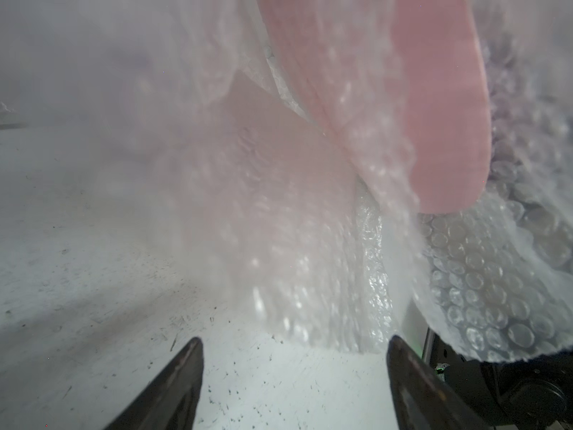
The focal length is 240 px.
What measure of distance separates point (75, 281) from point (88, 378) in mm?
58

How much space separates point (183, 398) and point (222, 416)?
0.12 meters

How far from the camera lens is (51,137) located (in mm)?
205

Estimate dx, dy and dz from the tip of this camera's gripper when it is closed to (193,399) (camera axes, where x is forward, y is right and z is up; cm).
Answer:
(-0.8, -3.6, -1.3)

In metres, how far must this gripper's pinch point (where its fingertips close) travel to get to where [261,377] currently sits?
0.13

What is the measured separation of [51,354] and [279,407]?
157mm

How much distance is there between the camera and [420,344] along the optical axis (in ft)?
1.18

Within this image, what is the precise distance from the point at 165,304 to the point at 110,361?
0.04 meters

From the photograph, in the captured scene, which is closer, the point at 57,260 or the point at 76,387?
the point at 76,387

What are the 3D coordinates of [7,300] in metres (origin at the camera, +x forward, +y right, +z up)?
(0.143, -0.159, -0.046)

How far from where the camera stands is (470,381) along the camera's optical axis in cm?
29.5

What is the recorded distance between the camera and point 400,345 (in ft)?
0.28

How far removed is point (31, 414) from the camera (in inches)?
5.02

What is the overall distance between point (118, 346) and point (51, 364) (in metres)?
0.03

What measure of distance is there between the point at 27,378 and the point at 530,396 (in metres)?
0.40

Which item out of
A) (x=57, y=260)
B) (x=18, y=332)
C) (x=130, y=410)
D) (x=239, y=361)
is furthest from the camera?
(x=239, y=361)

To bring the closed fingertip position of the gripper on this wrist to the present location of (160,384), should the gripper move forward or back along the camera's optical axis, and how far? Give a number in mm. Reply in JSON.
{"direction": "back", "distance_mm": 24}

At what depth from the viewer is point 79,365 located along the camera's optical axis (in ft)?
0.48

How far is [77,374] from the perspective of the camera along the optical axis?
144 mm

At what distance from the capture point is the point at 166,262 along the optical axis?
0.21 meters

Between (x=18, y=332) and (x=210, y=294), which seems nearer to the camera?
(x=18, y=332)

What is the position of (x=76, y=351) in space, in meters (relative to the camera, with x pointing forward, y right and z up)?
(0.148, -0.124, -0.076)

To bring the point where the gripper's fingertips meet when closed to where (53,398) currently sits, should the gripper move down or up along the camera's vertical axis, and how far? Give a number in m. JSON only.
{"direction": "down", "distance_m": 0.043}

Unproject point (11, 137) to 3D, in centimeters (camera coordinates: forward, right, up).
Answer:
(18.8, -20.8, 5.5)

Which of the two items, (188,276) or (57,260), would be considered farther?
(188,276)

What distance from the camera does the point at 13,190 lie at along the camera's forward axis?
172 millimetres

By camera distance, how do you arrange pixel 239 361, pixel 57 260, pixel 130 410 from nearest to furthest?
pixel 130 410 → pixel 57 260 → pixel 239 361
